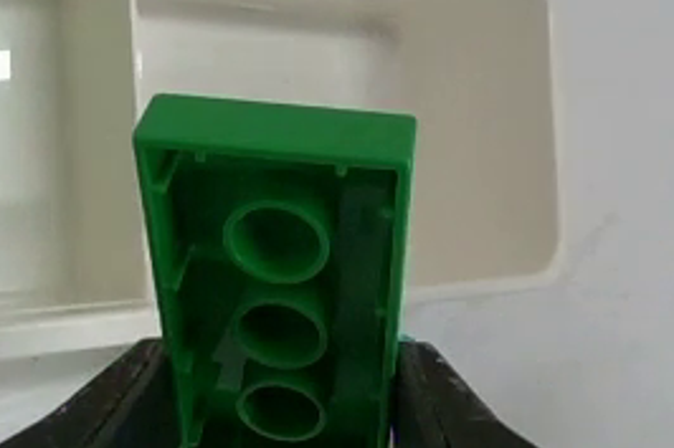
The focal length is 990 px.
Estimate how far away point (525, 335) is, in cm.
38.1
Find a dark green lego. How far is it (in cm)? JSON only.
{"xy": [274, 203], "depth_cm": 11.5}
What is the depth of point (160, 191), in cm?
11.5
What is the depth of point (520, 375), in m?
0.378
